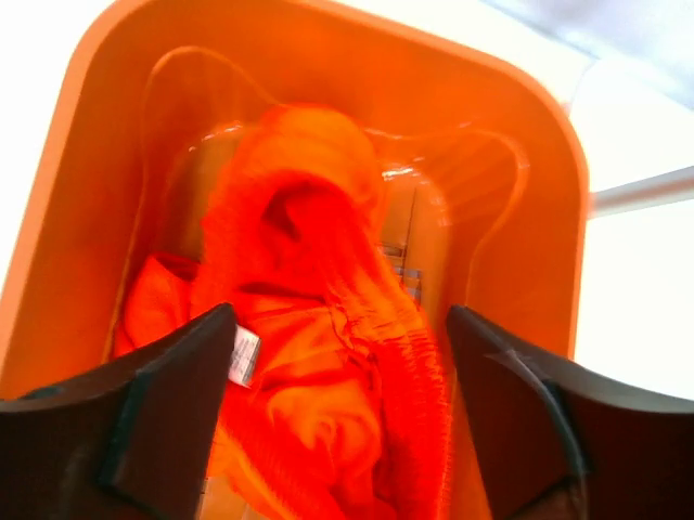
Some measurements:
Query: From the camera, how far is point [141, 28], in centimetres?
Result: 20.4 cm
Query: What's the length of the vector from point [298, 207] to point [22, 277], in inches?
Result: 6.1 in
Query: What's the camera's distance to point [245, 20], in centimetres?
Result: 22.4 cm
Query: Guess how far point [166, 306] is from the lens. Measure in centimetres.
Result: 27.1 cm
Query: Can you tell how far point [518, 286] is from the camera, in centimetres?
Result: 28.1 cm
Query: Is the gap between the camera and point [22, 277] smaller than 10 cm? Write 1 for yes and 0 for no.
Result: 0
